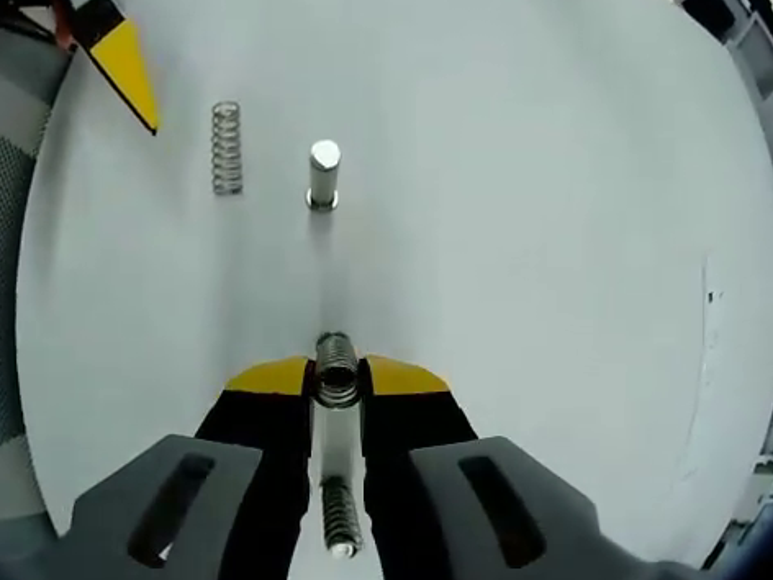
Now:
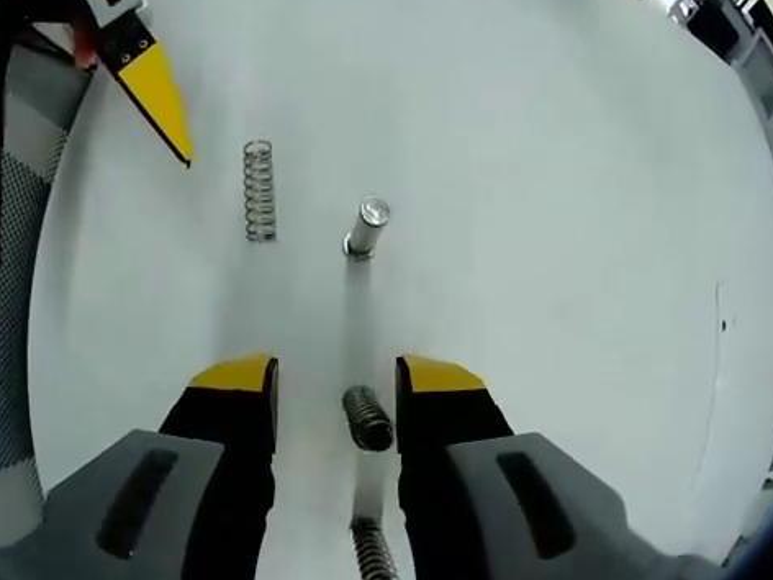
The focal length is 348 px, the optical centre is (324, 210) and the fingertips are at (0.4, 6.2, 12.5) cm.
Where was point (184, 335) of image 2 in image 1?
[160, 296]
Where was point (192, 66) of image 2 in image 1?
[168, 40]
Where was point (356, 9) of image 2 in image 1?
out of view
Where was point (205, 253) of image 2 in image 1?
[177, 212]
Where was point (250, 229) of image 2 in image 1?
[216, 183]
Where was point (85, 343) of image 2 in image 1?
[70, 310]
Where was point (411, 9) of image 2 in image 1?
out of view
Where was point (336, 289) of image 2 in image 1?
[301, 240]
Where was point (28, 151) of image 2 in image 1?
[15, 129]
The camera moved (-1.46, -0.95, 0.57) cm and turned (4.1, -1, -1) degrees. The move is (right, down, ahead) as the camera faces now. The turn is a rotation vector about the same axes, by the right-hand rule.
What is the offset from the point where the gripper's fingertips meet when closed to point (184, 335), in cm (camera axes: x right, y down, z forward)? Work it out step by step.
In image 1: (160, 296)
Lens distortion: too large to triangulate
Depth by eye ≈ 15.8 cm
Right of the camera ≈ -7.1 cm
Down from the camera ≈ 6.3 cm
Offset = (right, down, depth) − fingertips = (-7.1, 6.3, 15.8) − (0.4, 6.2, 12.5) = (-7.5, 0.1, 3.3) cm
Between the fingers? no
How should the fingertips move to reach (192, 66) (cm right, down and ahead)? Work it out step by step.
In image 1: (168, 40)
Lens distortion: too large to triangulate
Depth by eye ≈ 21.6 cm
Right of the camera ≈ -9.2 cm
Down from the camera ≈ -10.0 cm
Offset = (right, down, depth) − fingertips = (-9.2, -10.0, 21.6) − (0.4, 6.2, 12.5) = (-9.6, -16.2, 9.1) cm
Between the fingers? no
